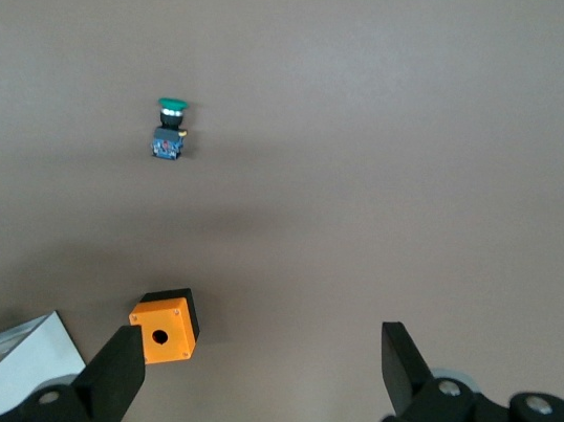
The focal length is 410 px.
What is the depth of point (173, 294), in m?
0.601
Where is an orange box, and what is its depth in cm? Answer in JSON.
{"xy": [165, 314], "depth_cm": 55.2}
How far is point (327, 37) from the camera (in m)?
0.538
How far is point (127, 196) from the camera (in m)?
0.584
